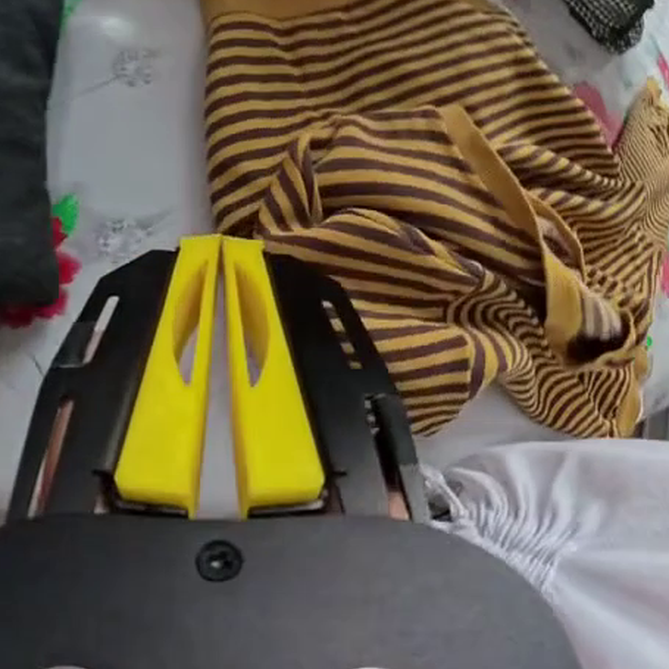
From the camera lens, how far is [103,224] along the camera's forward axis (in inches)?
7.87

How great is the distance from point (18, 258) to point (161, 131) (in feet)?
0.406

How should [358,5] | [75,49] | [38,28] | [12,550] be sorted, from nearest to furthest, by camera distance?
[12,550], [38,28], [75,49], [358,5]

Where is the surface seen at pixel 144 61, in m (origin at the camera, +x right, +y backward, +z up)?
(-0.116, -0.206, 0.174)

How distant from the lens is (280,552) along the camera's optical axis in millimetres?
55

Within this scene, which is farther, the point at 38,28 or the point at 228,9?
the point at 228,9

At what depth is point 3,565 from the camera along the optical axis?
0.042 metres

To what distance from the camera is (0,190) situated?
0.131 m

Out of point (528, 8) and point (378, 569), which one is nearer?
point (378, 569)

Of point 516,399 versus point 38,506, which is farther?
point 516,399

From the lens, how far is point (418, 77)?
0.282 m

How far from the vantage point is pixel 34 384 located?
0.181 m

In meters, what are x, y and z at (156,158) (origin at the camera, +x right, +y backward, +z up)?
(-0.103, -0.212, 0.103)

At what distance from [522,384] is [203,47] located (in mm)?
328

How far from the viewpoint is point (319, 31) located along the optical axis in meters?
0.254

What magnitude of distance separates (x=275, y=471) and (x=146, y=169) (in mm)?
208

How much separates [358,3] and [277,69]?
108 mm

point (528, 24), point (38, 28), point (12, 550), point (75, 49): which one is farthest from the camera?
point (528, 24)

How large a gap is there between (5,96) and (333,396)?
19.8 centimetres

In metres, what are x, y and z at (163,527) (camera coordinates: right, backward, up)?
(-0.022, -0.053, -0.029)

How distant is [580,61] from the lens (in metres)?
0.412

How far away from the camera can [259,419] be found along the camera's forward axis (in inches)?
3.00

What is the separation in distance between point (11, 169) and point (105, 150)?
0.242 feet
